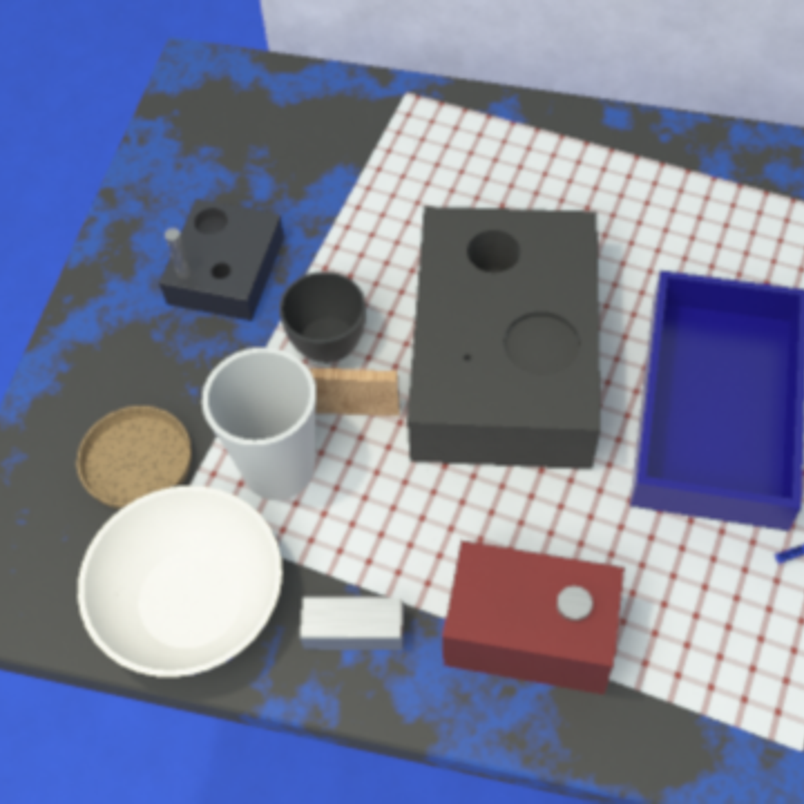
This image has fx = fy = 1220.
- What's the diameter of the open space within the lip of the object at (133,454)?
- 7.5 cm
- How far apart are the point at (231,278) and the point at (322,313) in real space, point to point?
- 7.3 cm
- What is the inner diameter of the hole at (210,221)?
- 2.6 cm
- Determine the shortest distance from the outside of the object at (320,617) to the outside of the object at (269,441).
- 8.0 cm
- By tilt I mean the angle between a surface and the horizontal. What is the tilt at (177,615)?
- 0 degrees
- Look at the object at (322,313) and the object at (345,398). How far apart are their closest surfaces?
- 2.3 cm
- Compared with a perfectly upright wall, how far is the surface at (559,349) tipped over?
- 89 degrees
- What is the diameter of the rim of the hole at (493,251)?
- 3.9 cm
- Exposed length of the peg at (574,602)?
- 0.7 cm
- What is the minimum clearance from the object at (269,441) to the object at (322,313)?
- 4.9 cm
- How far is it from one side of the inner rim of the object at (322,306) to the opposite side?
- 5.8 cm
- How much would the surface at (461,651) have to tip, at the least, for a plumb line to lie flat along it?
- 1 degree
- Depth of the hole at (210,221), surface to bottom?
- 1.1 cm
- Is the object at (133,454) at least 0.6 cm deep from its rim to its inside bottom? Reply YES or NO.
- YES
